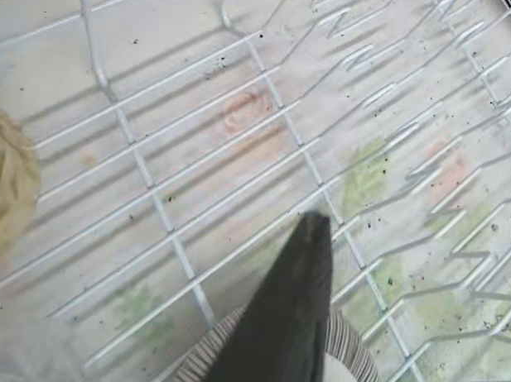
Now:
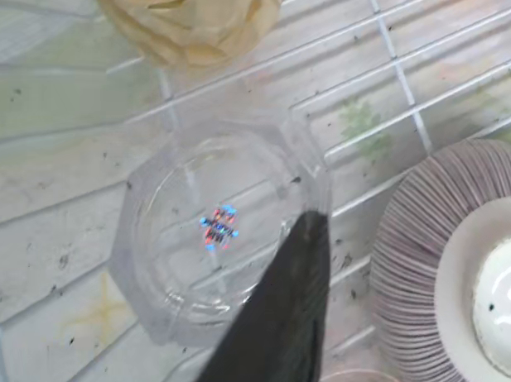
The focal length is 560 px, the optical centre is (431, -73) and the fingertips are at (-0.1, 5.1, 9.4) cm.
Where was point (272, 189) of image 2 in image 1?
out of view
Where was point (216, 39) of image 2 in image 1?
out of view
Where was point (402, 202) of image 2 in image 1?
out of view
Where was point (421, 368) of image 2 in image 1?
out of view
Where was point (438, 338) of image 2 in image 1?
out of view
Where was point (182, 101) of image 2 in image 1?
out of view
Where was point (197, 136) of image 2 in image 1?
out of view
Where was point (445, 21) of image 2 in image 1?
[229, 179]
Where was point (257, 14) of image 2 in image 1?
[1, 223]
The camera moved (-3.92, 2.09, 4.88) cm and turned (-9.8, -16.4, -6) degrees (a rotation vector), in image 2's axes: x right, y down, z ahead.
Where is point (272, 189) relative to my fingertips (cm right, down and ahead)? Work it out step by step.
In image 1: out of view, so can't triangulate
Depth by eye: about 19.2 cm
Right of the camera: about -5.4 cm
Down from the camera: about 8.5 cm
From the fingertips = (right, down, depth) - fingertips = (-5.4, 8.5, 19.2) - (-0.1, 5.1, 9.4) = (-5.3, 3.4, 9.8) cm
If I closed now, would that point be between the fingertips? no
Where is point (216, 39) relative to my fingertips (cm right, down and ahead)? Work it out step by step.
In image 1: out of view, so can't triangulate
Depth by eye: about 24.6 cm
Right of the camera: about -9.4 cm
Down from the camera: about 4.6 cm
From the fingertips = (right, down, depth) - fingertips = (-9.4, 4.6, 24.6) - (-0.1, 5.1, 9.4) = (-9.3, -0.5, 15.2) cm
If I closed now, would that point be between the fingertips? no
